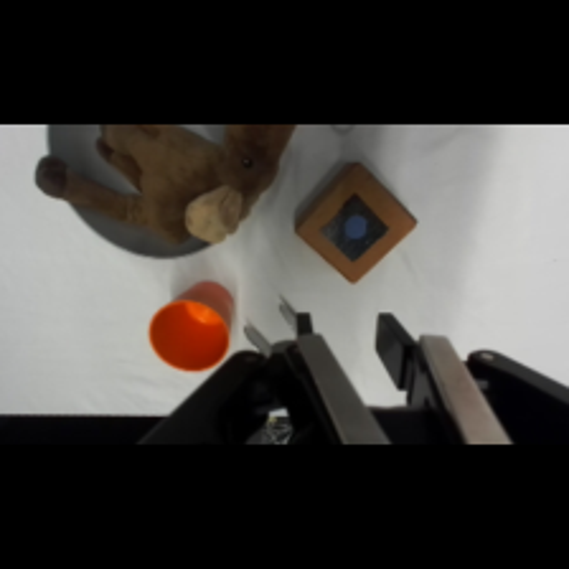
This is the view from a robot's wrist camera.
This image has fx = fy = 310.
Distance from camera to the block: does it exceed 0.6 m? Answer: no
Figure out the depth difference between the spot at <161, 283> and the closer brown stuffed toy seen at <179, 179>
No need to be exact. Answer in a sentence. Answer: The spot at <161, 283> is 0.13 m farther back.
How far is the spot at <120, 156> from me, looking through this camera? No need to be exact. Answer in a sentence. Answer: Its depth is about 0.29 m.
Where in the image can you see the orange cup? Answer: <191, 331>
